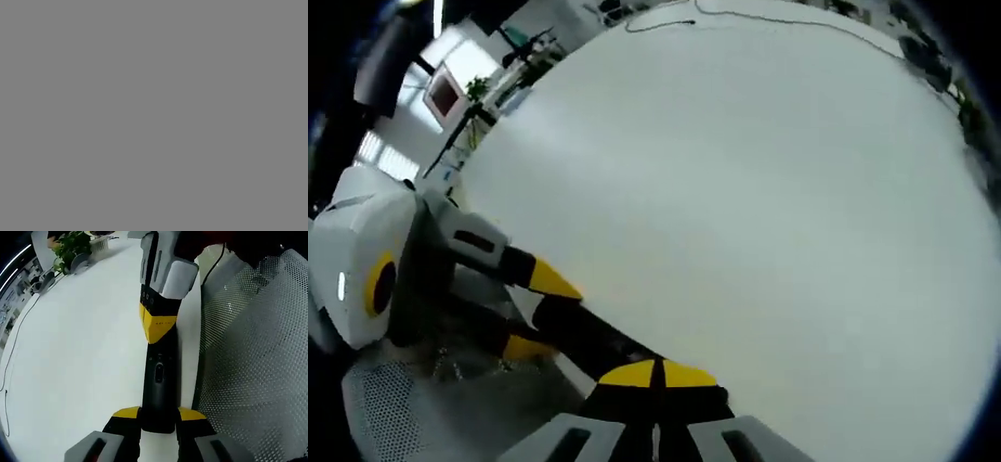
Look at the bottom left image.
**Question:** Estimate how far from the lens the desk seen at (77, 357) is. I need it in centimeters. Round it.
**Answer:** 16

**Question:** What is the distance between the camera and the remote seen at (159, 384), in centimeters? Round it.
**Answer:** 12

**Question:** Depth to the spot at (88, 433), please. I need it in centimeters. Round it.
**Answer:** 10

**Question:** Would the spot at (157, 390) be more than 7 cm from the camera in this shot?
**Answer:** Yes.

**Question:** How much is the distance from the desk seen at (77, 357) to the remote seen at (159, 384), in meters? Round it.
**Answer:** 0.14

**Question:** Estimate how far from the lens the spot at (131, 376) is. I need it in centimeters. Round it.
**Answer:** 14

